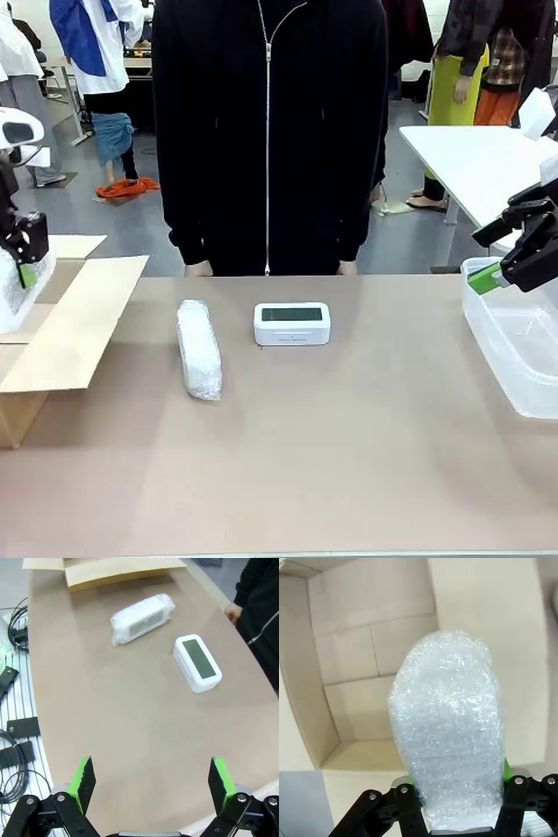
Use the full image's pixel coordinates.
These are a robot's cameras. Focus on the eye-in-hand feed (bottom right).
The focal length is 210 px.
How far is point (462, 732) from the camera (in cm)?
9.5
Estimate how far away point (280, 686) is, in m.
0.259
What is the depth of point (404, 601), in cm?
31.0
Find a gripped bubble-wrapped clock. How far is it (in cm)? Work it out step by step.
Pixel: (448, 726)
Edge pixels: (394, 735), (503, 726)
Size in pixels = √((503 - 394)² + (735 - 726)²) = 109 px
True size ≈ 5.3 cm
Depth = focal length × true size / size in pixels = 210 × 5.3 / 109 = 10.2 cm
